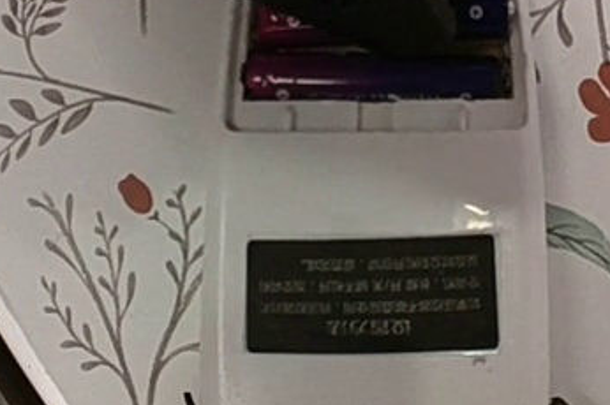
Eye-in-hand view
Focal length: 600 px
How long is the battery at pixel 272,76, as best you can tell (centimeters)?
4.3
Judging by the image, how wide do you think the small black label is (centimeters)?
1.6
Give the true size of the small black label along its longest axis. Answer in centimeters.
3.6
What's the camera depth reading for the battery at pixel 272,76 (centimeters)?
9.8
